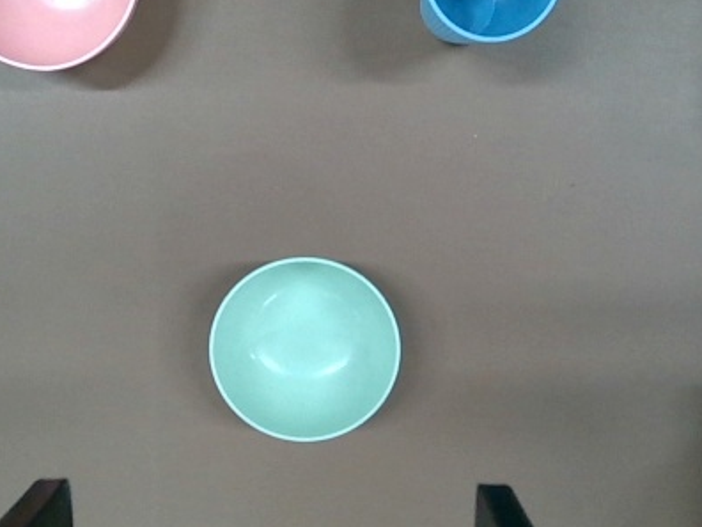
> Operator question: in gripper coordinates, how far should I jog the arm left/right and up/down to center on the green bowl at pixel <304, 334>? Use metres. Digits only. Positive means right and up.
(-0.002, -0.050)
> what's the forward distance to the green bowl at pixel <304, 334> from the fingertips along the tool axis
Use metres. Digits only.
0.370
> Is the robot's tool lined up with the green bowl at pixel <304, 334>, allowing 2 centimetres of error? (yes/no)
no
